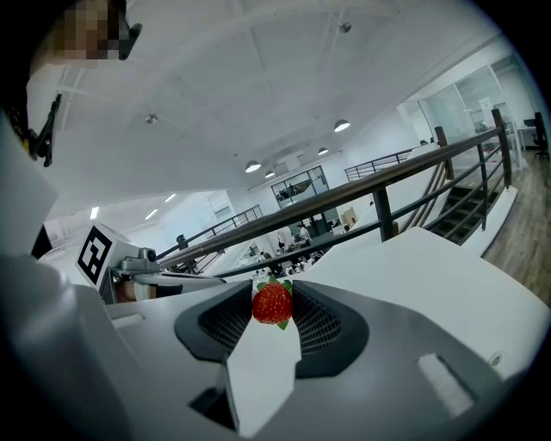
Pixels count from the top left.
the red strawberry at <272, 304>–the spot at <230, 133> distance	4.36 m
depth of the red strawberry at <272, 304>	0.08 m
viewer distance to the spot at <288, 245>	6.81 m
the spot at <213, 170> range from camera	4.14 m
